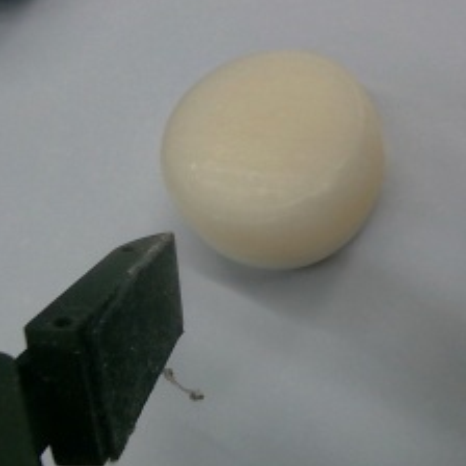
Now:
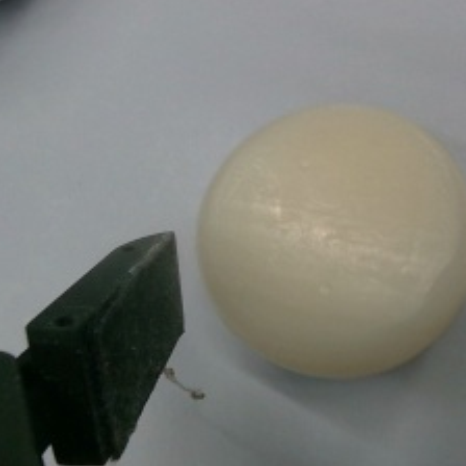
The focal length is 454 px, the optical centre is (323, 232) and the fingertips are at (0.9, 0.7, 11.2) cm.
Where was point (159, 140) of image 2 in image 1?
[139, 102]
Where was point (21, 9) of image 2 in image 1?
[26, 2]
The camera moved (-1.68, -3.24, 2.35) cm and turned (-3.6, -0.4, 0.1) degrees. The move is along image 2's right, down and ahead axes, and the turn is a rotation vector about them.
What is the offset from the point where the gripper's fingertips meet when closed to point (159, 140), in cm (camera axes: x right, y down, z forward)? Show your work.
Match in image 1: (139, 102)
Lens distortion: small
Without the rotation = (139, 102) rotated by (3.6, 0.4, -0.1) degrees = (139, 71)
Parallax in y = 71 - 140 = -69 px
Pixels from centre = 71 - 232 = -161 px
Depth = (focal length × move down - pixels from centre × move ahead) / parallax = (454 × (-3.24) - (-161) × 2.35) / (-69) = (-1470.96 - (-378.35)) / (-69) = -1092.61 / (-69) = 15.8 cm
Right of the camera = (x - centre x) × depth / focal length = (159 - 323) × 15.8 / 454 = -5.7 cm
Down from the camera = (y - centre y) × depth / focal length = (140 - 232) × 15.8 / 454 = -3.2 cm
Offset = (right, down, depth) - fingertips = (-5.7, -3.2, 15.8) - (0.9, 0.7, 11.2) = (-6.6, -3.9, 4.6) cm
Between the fingers? no
